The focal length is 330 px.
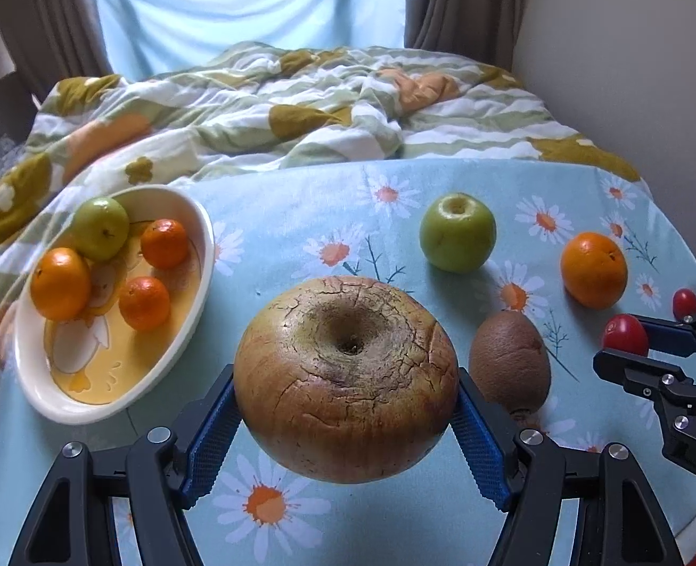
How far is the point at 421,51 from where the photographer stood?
3.202 feet

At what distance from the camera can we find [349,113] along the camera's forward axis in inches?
26.06

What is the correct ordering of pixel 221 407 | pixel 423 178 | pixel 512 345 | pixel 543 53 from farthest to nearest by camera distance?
pixel 543 53
pixel 423 178
pixel 512 345
pixel 221 407

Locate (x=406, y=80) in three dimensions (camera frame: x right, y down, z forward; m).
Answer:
(0.148, -0.514, 0.713)

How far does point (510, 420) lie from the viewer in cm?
8.0

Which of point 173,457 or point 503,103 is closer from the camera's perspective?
point 173,457

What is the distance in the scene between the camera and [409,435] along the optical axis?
3.03 inches

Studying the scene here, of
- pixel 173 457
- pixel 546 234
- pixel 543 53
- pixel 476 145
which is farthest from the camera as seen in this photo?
pixel 543 53

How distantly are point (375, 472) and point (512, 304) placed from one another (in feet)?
0.569

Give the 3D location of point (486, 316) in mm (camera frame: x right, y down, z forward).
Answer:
(93, 22, 205)

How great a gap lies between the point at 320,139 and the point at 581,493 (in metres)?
0.537

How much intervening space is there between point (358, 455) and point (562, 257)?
218 mm

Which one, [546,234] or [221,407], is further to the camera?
[546,234]

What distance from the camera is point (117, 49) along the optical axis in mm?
882

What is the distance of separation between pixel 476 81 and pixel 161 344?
1.033m

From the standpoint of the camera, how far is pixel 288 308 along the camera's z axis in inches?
3.76

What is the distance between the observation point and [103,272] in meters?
0.221

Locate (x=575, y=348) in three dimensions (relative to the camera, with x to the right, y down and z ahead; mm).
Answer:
(161, 46, 188)

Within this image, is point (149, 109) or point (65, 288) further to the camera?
point (149, 109)

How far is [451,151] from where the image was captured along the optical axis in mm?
591

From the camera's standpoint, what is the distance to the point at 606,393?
16.8 centimetres

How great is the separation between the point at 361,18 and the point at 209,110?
89.6cm

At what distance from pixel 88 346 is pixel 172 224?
11.5 centimetres
